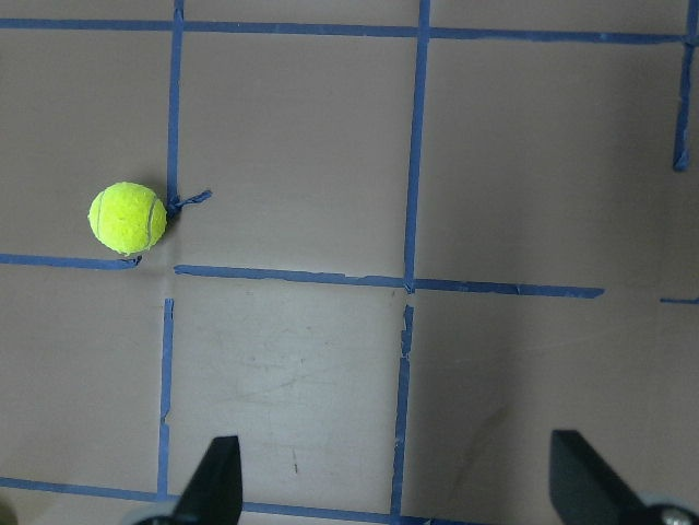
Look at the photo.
the spot at (351,422) to the spot at (246,196) straight line (centimetres): 25
estimated 3D distance, the spot at (12,363) to the spot at (130,224) (centimetres): 23
distance the spot at (379,203) to the spot at (507,313) (centimetres): 16
the spot at (351,422) depth from viewpoint (centimetres): 51
the spot at (130,224) z distance from camera (centimetres): 45
depth at the spot at (507,313) (centimetres): 49
